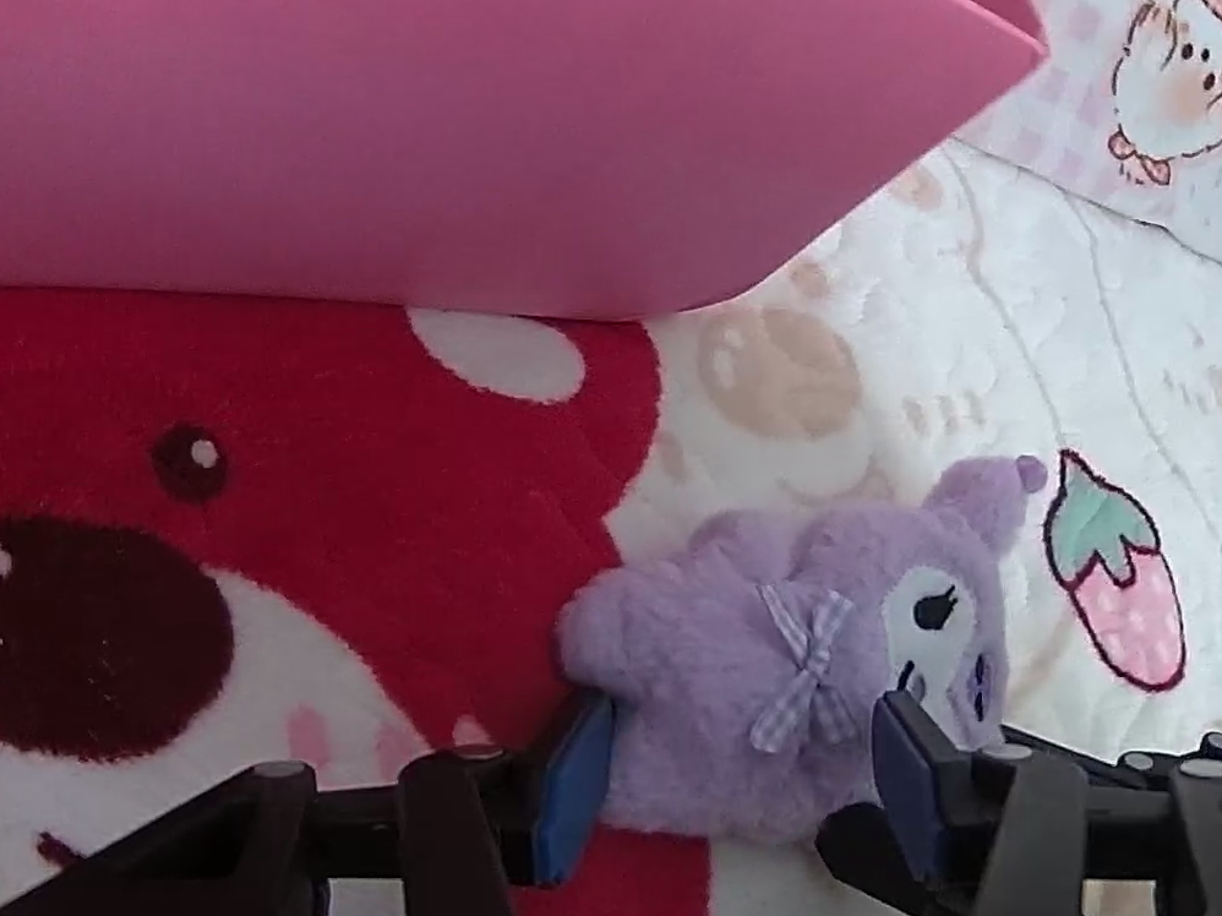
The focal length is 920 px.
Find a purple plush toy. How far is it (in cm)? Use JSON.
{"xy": [792, 672], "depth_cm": 15.3}
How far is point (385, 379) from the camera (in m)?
0.161
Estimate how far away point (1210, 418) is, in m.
0.346
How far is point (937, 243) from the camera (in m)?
0.271
